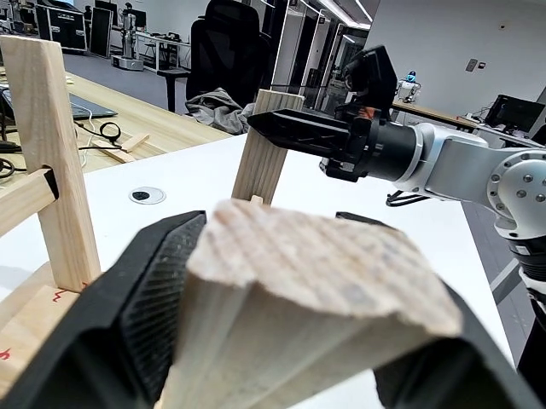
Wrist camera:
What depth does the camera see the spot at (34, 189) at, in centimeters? 17.2 cm.
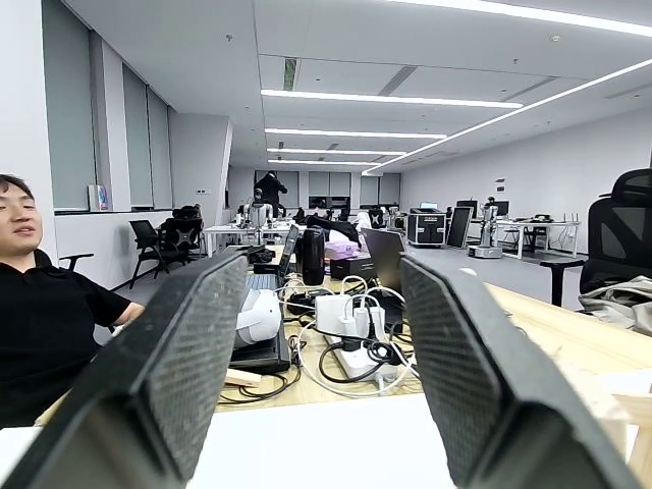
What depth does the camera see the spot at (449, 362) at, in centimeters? 6.6 cm.
